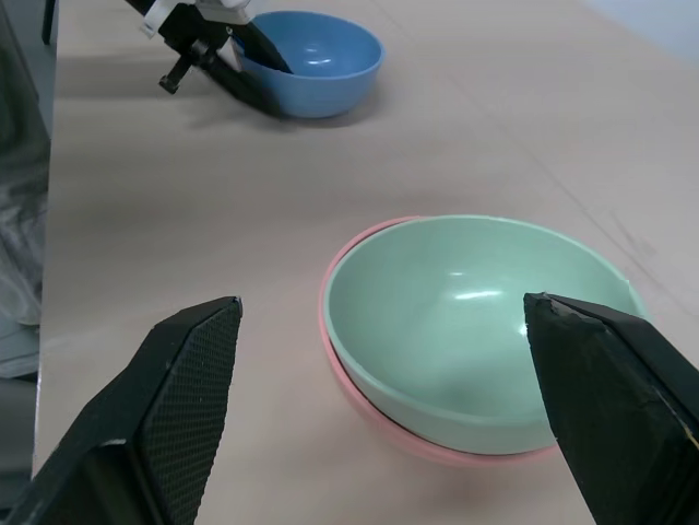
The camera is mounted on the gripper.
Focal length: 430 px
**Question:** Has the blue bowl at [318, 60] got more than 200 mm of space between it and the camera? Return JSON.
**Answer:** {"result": true}

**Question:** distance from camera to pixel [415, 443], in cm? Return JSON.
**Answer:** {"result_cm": 16.5}

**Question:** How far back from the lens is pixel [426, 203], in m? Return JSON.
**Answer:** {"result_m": 0.335}

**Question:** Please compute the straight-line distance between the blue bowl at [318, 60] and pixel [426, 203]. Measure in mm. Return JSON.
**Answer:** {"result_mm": 212}

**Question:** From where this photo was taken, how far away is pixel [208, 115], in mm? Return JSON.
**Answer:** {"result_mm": 366}

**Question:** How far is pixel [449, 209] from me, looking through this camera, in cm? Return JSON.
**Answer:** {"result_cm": 33.5}

